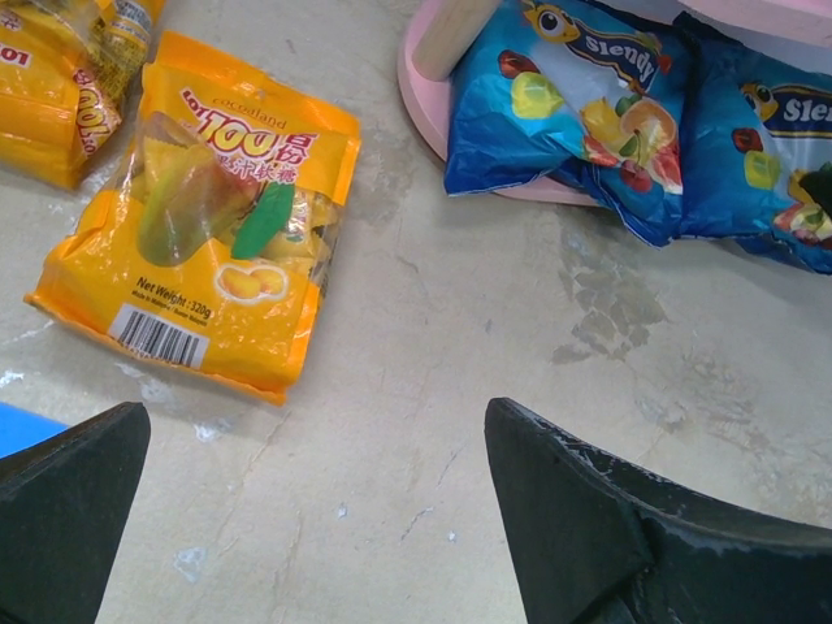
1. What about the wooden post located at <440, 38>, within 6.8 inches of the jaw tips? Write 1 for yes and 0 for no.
0
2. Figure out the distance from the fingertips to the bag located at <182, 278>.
5.6 inches
